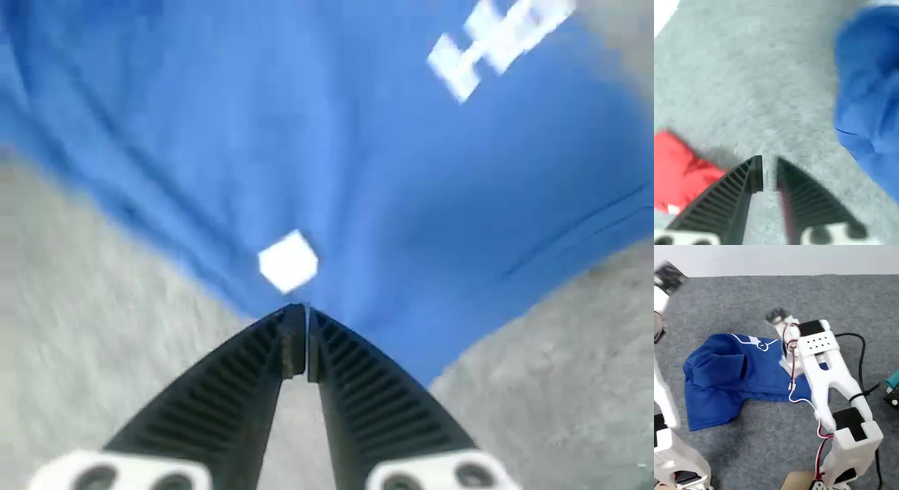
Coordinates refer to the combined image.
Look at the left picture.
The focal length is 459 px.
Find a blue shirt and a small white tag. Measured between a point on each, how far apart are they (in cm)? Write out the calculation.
Blue shirt: pixel (357, 153), depth ≈ 15.9 cm
Small white tag: pixel (288, 261), depth ≈ 17.3 cm
Offset across the image ≈ 4.5 cm
Depth offset = 17.3 − 15.9 = 1.4 cm
Distance = √(offset across the image² + depth offset²) = √(4.5² + 1.4²) = 4.7 cm
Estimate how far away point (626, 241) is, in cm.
17.1
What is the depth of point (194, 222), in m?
0.167
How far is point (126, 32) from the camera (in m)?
0.146
